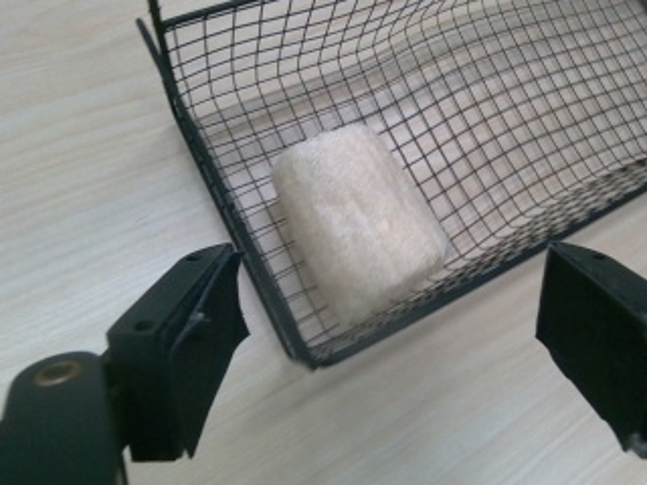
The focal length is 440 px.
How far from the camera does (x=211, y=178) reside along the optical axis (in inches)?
9.22

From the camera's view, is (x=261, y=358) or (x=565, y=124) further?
(x=565, y=124)

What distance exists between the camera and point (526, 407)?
0.807ft

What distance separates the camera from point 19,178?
0.22m

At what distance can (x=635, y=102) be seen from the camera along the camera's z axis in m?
0.31

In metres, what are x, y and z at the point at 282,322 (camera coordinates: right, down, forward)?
(-0.021, 0.041, 0.228)

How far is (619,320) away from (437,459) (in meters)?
0.19

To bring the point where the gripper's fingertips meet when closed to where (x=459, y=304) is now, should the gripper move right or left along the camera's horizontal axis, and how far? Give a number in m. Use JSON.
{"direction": "right", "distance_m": 0.063}

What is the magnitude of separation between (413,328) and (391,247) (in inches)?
3.29

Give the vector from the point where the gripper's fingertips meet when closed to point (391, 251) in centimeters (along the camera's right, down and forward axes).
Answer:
(1.2, -0.4, 6.4)

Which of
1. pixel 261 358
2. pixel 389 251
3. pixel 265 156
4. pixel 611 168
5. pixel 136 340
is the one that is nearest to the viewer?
pixel 136 340

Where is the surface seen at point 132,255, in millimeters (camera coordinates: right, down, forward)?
(-95, 7, 224)

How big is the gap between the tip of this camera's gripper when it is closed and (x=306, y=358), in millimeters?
107

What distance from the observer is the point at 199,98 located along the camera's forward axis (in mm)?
246

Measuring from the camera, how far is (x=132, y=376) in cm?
6.8

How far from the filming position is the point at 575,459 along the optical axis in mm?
245

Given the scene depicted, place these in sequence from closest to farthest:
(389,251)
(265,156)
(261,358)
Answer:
(389,251) < (261,358) < (265,156)

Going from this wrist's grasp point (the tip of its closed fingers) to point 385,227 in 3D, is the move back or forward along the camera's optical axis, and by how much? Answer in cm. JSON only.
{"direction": "forward", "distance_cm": 6.7}

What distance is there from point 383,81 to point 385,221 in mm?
128

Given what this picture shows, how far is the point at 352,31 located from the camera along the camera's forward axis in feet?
0.89

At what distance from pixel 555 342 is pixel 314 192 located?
119 millimetres

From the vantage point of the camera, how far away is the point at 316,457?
22.1 cm

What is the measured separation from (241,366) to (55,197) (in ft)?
0.41

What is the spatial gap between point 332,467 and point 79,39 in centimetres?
26.1

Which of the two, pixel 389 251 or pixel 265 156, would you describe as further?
pixel 265 156

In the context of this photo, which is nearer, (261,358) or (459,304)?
(261,358)

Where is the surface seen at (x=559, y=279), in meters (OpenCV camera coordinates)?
(0.050, 0.008, 0.089)
